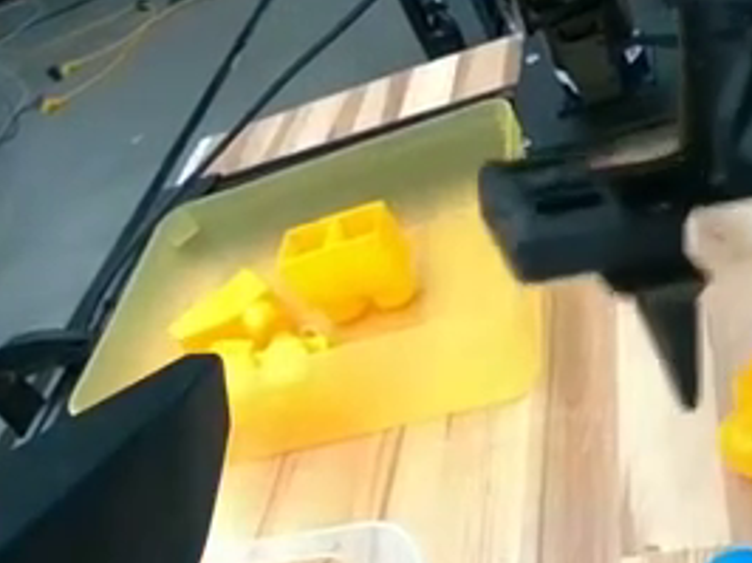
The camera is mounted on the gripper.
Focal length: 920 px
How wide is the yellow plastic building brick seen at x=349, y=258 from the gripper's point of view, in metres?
0.075
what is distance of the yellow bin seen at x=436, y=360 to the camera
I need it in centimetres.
43.4
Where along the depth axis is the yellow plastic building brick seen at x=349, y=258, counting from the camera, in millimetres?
519
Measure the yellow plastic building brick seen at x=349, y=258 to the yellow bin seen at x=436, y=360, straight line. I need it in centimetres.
10.9
